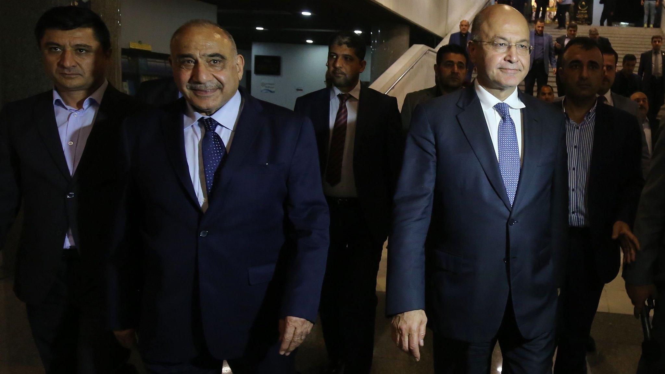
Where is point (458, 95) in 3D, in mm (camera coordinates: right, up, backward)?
(506, 367, -2275)

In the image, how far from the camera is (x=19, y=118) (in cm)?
249

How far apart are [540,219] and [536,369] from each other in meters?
0.59

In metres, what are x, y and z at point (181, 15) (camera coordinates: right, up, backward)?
(-2.16, 2.45, -8.13)

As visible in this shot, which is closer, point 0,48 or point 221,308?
point 221,308

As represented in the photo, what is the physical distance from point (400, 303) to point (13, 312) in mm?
3566

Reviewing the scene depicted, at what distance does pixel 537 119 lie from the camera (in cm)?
222

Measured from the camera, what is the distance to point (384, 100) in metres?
3.60

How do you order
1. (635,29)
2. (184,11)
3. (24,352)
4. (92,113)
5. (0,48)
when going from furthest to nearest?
(635,29) > (184,11) > (0,48) > (24,352) > (92,113)

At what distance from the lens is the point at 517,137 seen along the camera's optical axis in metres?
2.20

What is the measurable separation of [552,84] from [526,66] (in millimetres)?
11073

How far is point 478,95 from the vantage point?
224 cm

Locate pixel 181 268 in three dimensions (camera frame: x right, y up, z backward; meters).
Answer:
(-0.54, -0.29, -2.04)

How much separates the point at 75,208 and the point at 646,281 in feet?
7.93

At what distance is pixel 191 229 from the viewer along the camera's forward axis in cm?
203

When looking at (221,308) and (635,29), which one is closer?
(221,308)

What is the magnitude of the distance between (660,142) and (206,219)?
1.82 metres

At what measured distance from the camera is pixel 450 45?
4.62m

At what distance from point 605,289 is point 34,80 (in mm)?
5292

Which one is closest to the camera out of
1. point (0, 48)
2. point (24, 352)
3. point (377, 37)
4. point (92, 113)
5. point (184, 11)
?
point (92, 113)

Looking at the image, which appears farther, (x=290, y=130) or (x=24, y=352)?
(x=24, y=352)

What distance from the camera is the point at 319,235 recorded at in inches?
84.9

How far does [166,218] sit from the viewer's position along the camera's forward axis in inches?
80.4
